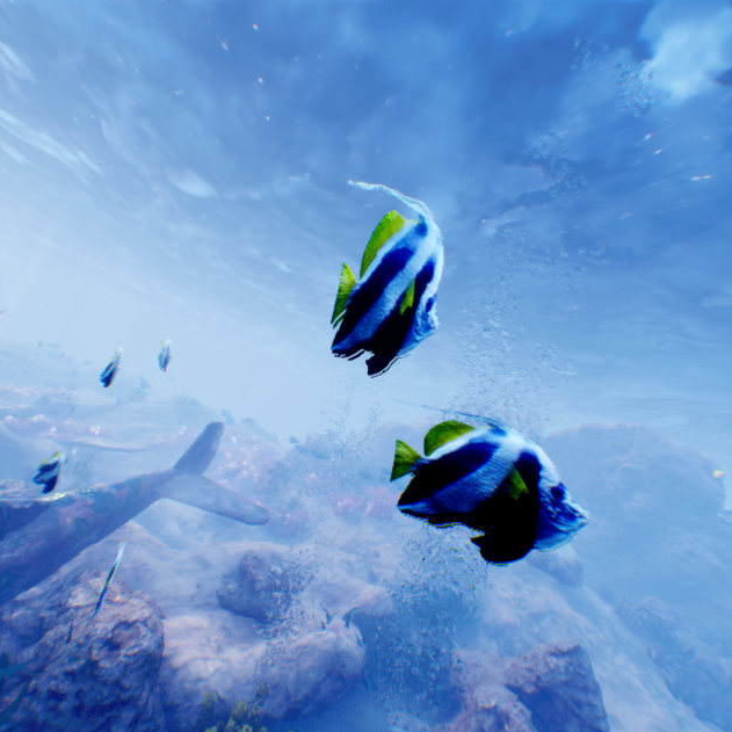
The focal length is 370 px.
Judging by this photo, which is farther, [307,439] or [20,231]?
[20,231]

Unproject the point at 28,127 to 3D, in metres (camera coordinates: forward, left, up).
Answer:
(17.18, 15.65, 11.06)

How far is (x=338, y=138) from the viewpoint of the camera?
1138cm

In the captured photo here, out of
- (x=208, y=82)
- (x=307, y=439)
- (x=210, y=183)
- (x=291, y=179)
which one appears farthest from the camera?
(x=307, y=439)

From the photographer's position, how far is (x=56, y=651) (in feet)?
14.1

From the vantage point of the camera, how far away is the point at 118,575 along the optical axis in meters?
5.99

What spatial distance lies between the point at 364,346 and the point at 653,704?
45.5ft

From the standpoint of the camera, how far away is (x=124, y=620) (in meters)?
4.55

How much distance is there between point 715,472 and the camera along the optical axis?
15.9 metres

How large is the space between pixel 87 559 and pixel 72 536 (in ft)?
4.47

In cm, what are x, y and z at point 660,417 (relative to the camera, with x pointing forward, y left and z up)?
(2566, -2029, -354)

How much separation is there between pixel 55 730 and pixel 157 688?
1.48m

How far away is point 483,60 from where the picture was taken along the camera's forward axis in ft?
26.0

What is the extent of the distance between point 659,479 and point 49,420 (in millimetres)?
28819

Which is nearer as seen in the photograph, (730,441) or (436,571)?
(436,571)

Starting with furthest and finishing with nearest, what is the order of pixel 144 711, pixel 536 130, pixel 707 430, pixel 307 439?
pixel 707 430
pixel 307 439
pixel 536 130
pixel 144 711

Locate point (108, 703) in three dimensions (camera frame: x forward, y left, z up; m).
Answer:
(3.89, 2.72, -3.57)

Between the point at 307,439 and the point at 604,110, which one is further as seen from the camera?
the point at 307,439

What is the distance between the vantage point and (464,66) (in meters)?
8.15

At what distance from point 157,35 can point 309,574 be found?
15219mm

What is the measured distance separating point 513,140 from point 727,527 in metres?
19.4

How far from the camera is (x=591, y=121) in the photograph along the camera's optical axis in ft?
27.4

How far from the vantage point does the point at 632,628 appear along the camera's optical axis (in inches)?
523
